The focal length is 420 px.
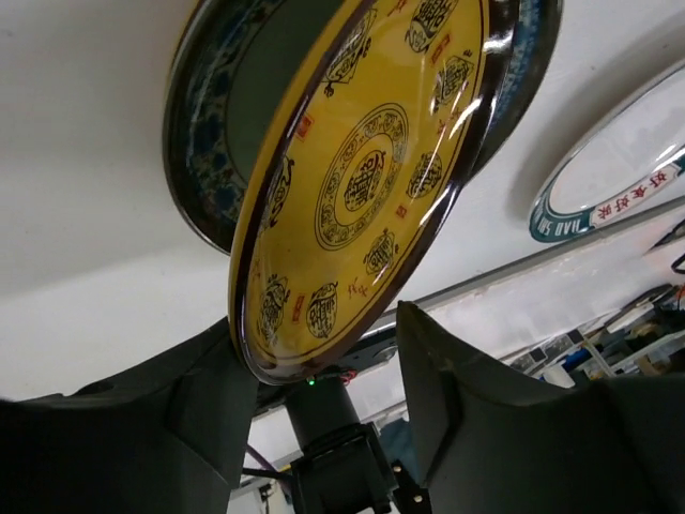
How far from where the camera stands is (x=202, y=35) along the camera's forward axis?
10.4 centimetres

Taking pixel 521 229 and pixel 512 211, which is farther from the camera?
pixel 521 229

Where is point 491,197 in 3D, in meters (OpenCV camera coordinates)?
(0.098, -0.044, 0.280)

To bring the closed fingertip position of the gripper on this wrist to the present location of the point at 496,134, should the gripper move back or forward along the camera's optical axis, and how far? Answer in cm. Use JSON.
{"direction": "forward", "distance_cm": 3.9}

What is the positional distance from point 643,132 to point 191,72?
11.69 inches

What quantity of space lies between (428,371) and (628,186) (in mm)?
341

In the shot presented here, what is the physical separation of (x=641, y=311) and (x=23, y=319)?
1165 mm

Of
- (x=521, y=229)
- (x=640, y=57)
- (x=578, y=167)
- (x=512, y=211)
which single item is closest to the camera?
(x=640, y=57)

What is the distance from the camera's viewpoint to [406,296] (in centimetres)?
36.3

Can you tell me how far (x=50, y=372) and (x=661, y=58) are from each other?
15.10 inches

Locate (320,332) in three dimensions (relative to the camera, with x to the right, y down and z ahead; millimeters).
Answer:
(-9, 24, 147)

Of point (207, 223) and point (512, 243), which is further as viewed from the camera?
point (512, 243)

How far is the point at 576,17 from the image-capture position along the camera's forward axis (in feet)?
0.584

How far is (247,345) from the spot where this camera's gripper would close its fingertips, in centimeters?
4.6

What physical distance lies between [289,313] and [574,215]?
0.973 ft

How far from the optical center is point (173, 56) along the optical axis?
12.4 centimetres

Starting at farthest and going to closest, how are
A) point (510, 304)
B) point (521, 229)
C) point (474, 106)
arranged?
point (510, 304) > point (521, 229) > point (474, 106)

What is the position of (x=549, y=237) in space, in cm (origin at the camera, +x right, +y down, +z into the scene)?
(16.5, -2.1, 33.6)

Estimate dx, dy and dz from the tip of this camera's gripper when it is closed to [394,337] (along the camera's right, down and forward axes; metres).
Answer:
(0.058, 0.064, 0.298)

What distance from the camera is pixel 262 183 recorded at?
0.082 meters

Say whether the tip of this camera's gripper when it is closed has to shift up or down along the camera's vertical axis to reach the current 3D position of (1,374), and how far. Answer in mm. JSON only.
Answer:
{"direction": "down", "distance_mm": 42}

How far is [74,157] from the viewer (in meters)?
0.137

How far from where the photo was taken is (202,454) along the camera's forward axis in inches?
3.38

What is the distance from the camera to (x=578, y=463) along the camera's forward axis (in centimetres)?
4.0

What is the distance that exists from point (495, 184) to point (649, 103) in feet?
0.327

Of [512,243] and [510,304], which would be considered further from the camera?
[510,304]

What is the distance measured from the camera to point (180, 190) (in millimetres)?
134
